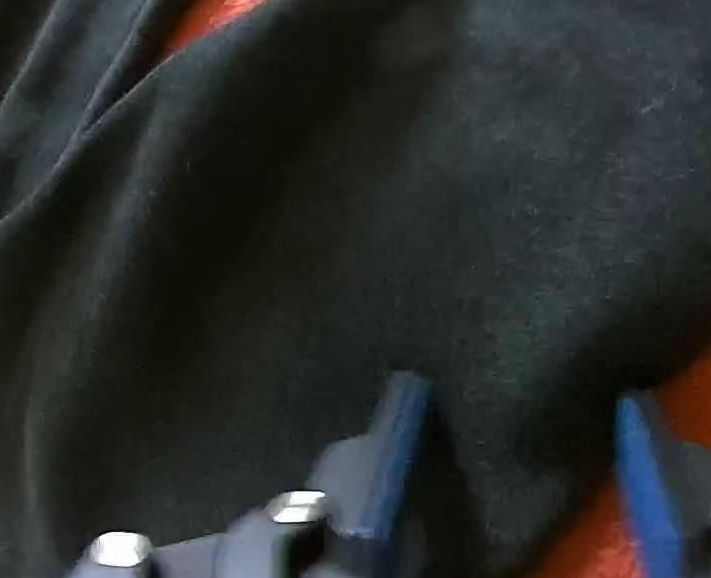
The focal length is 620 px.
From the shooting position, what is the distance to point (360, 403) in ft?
0.431

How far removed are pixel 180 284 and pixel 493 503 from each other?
0.292ft

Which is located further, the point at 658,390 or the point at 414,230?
the point at 414,230

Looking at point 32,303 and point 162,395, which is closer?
point 162,395

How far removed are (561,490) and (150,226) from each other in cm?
11.3

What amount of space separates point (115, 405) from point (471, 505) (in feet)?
0.299

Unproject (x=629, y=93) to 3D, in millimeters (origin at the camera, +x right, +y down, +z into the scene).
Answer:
(60, -44, 124)

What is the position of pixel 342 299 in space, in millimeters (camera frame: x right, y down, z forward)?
(-3, 2, 140)

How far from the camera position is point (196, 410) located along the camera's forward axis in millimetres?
146

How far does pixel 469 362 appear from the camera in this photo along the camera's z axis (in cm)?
12.4

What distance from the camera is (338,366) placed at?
0.136m

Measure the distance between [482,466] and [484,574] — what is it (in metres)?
0.024

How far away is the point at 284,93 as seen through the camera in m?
0.150

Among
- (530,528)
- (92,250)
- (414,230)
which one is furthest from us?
(92,250)

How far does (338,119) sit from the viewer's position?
0.150 meters

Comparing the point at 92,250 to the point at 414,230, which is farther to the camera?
the point at 92,250

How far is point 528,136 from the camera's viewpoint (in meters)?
0.132

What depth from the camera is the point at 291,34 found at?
0.148 meters

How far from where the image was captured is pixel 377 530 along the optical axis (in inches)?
3.04

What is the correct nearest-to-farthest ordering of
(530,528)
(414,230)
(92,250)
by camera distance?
(530,528)
(414,230)
(92,250)

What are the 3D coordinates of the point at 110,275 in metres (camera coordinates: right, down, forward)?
(-0.065, -0.002, 0.154)

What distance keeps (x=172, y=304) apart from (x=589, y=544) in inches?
4.37
